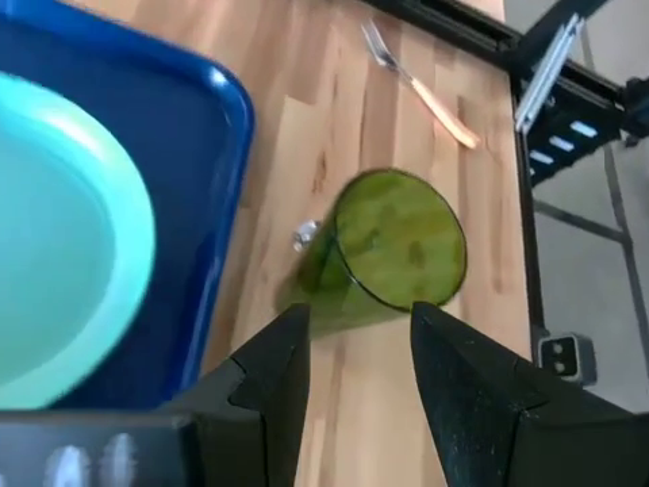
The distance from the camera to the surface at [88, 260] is 32.0 centimetres.
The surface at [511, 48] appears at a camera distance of 63.5 centimetres.
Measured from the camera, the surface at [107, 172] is 33.6 centimetres away.
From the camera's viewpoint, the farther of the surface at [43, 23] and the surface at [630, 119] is the surface at [630, 119].
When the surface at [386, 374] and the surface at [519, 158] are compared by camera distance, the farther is the surface at [519, 158].
